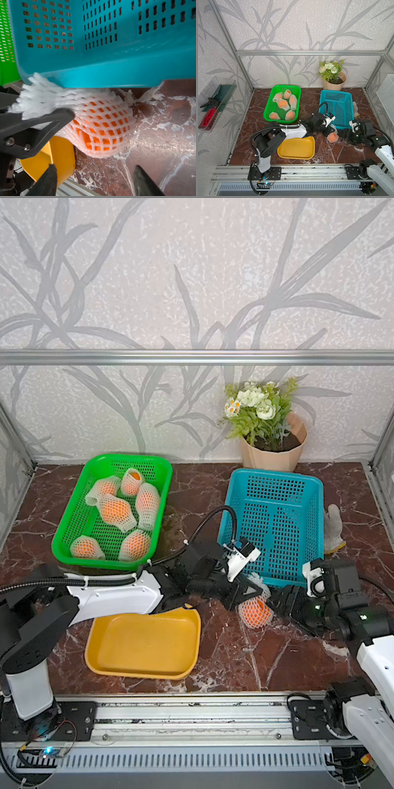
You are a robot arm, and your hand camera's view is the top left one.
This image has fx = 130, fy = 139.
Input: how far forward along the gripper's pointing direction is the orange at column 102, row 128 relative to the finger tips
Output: 39 millimetres.
